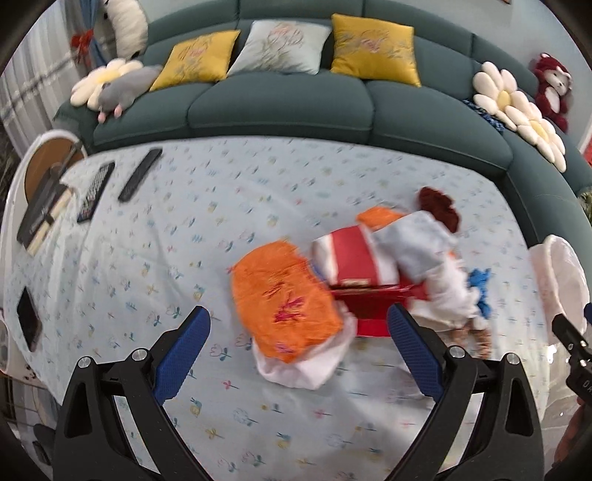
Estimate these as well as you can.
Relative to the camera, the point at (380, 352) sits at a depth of 21.2 cm.
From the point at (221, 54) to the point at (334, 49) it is 56.6 cm.
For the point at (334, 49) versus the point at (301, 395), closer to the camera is the point at (301, 395).
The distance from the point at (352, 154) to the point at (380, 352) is 34.0 cm.
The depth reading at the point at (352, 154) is 40.1 cm.
